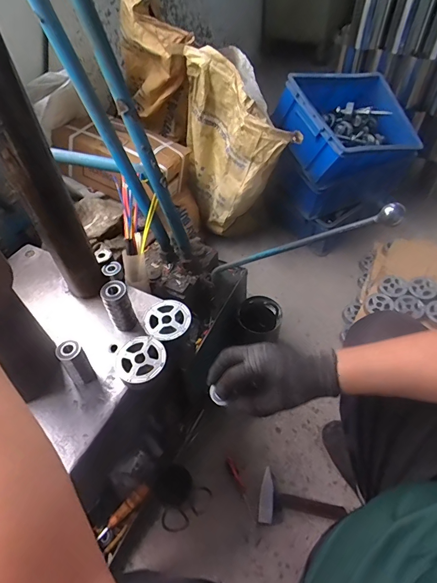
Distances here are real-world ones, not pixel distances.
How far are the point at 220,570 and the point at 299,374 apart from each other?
1.948ft

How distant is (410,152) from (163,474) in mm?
1222

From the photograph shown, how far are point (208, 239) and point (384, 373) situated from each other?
3.229 feet

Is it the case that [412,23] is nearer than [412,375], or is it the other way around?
[412,375]

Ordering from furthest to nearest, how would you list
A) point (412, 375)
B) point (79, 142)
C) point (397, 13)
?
point (397, 13) → point (79, 142) → point (412, 375)

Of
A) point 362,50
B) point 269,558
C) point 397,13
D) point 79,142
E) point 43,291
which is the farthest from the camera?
point 362,50

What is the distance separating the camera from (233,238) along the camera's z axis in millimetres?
1354

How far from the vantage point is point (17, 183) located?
1.571ft

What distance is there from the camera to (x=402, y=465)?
500 millimetres

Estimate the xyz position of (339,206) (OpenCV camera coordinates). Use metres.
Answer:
(0.416, -0.291, 1.257)

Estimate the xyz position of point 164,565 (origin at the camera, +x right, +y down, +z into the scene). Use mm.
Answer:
(-117, 596, 794)

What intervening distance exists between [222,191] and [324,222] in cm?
37.2

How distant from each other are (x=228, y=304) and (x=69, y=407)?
0.533 metres

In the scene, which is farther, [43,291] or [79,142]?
[79,142]

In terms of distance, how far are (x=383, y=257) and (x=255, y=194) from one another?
0.493 meters

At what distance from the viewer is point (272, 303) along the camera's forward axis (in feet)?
3.242

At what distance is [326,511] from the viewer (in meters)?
0.823

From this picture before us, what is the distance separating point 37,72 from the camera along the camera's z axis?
100.7cm

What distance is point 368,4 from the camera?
1.227 m

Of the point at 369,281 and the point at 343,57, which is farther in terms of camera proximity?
the point at 343,57

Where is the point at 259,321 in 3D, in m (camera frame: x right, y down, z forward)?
(0.114, 0.083, 1.010)

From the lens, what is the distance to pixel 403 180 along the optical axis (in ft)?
4.489

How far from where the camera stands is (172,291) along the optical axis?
2.577 ft
